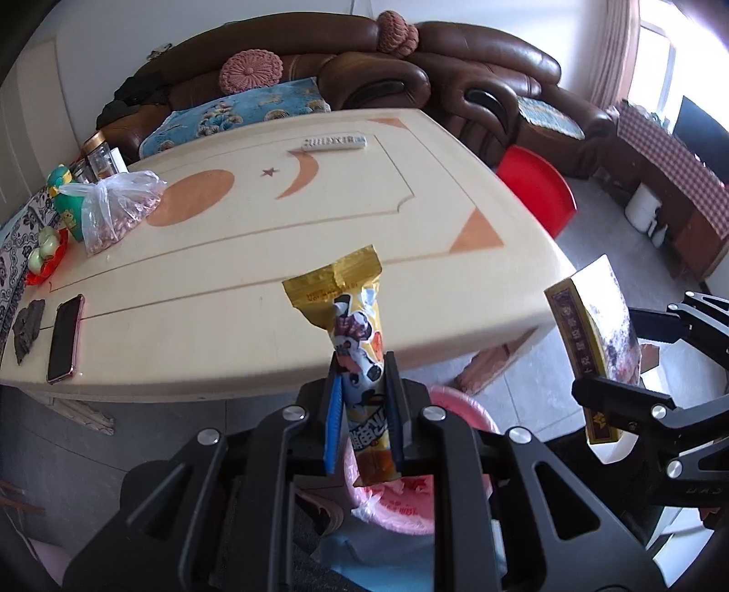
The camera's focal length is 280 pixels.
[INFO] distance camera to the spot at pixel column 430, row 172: 50.5 cm
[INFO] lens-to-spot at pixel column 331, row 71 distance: 101.6 cm
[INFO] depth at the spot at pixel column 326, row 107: 102.7 cm
